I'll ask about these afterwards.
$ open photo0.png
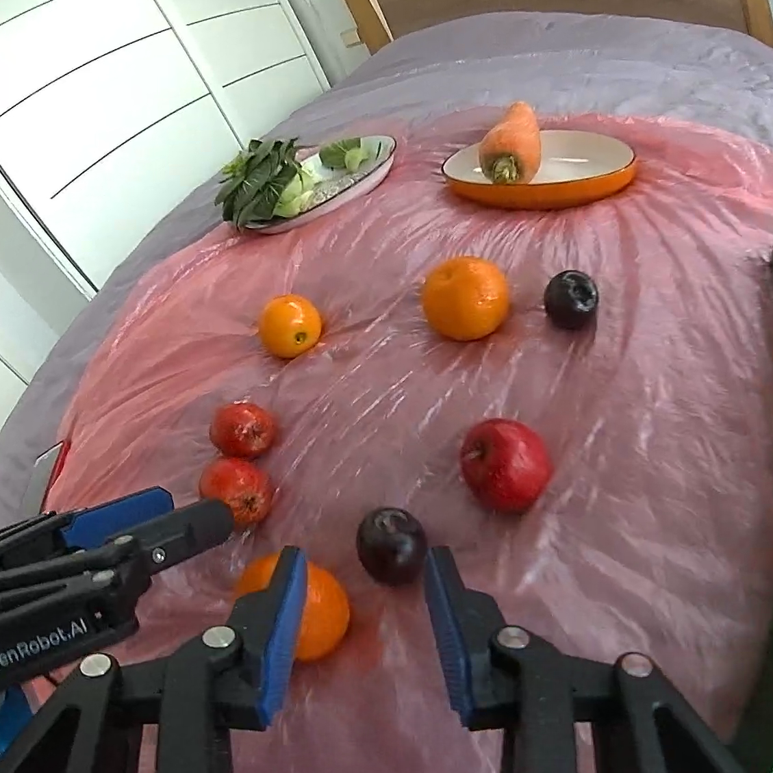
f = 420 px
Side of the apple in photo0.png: left.
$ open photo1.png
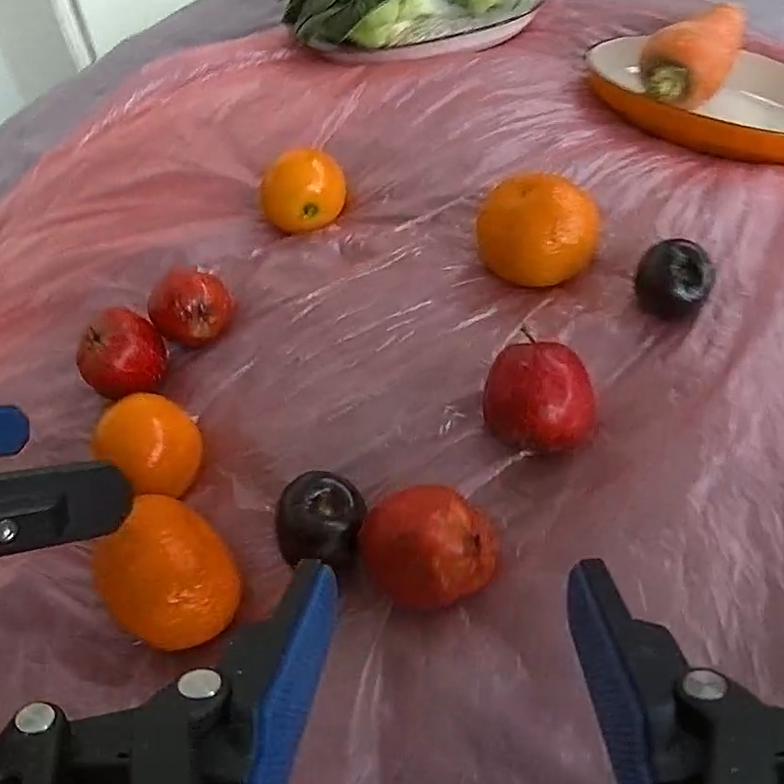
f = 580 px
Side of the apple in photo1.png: right.
